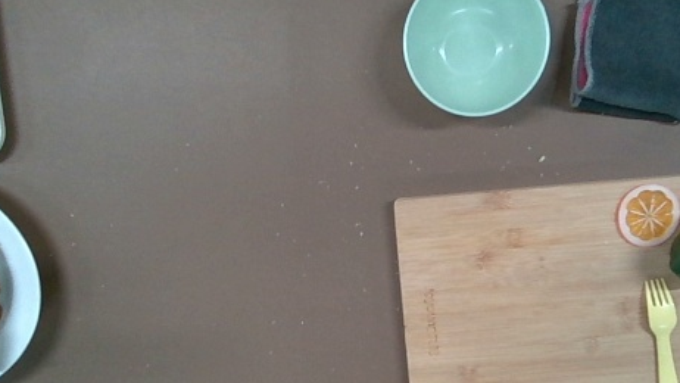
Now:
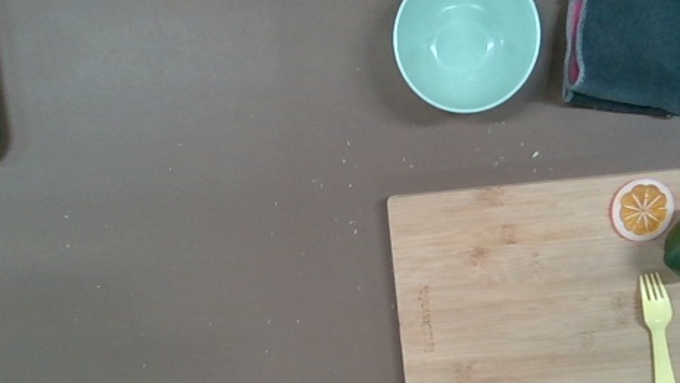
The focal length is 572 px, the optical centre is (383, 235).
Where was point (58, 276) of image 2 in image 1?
[62, 274]
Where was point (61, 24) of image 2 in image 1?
[69, 22]
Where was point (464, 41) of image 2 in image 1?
[473, 45]
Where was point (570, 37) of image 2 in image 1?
[579, 42]
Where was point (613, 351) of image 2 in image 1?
[617, 356]
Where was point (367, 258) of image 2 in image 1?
[372, 260]
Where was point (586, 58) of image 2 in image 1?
[595, 63]
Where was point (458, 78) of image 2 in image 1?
[466, 82]
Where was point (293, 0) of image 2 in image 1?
[302, 2]
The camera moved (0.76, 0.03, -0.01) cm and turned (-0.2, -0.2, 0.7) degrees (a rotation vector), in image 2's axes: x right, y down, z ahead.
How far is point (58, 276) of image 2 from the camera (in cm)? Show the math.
In image 1: (62, 274)
Lens distortion: small
Corrected for the turn = (62, 274) rotated by (0.2, 0.2, -0.7) degrees = (65, 276)
Shift in x = 65 - 58 = 7 px, too small to triangulate
Depth ≈ 57.4 cm
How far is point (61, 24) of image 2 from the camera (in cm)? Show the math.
In image 1: (69, 22)
Lens distortion: small
Corrected for the turn = (69, 22) rotated by (0.2, 0.2, -0.7) degrees = (69, 24)
Shift in x = 69 - 61 = 8 px, too small to triangulate
Depth ≈ 52.9 cm
